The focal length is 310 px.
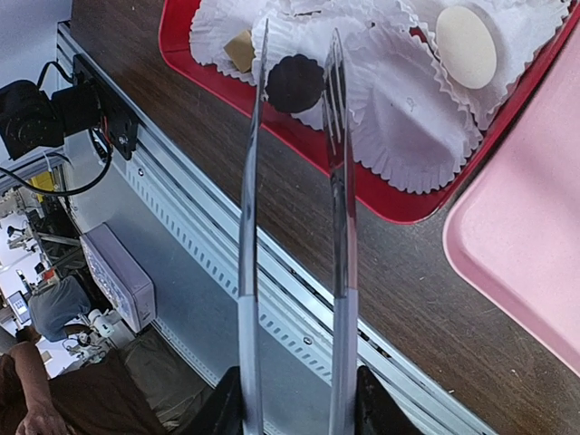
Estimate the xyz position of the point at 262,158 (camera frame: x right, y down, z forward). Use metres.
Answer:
(-0.024, -0.044, 0.233)

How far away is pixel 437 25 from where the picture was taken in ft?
0.363

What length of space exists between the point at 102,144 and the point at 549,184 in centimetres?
51.8

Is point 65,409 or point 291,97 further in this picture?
point 65,409

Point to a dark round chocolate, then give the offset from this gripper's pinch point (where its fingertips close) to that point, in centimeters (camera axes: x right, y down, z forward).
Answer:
(294, 83), offset (-0.2, -12.4, 6.0)

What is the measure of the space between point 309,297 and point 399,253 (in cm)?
10.7

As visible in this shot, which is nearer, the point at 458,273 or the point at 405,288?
the point at 458,273

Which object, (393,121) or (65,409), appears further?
(65,409)

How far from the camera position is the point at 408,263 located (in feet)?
0.661

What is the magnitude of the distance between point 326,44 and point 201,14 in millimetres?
89

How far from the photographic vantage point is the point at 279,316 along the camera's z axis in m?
0.315

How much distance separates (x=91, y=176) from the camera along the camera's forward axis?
481mm

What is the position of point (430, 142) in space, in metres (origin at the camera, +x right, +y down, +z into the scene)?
(0.071, -0.038, 0.147)

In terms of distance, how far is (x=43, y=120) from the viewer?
0.253 metres

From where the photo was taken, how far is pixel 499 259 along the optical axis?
6.21 inches

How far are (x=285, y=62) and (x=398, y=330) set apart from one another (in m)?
0.216

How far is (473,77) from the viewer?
113 mm

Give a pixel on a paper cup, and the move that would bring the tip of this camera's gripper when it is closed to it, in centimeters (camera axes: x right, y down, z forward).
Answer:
(407, 117), offset (5.7, -10.5, 5.5)

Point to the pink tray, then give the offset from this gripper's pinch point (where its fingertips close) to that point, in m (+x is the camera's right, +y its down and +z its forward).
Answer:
(536, 245), offset (0.139, -0.037, 0.048)

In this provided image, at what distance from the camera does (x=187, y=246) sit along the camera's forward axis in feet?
1.185
